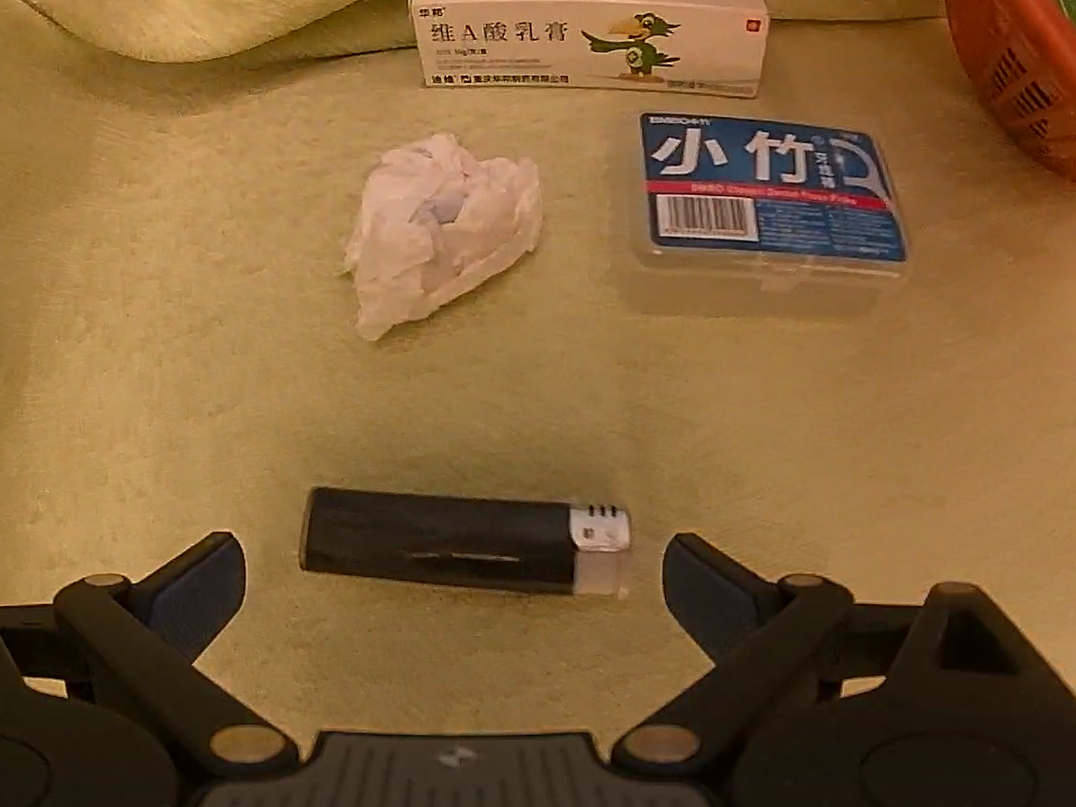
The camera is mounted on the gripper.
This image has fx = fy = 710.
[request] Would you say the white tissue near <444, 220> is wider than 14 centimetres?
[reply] no
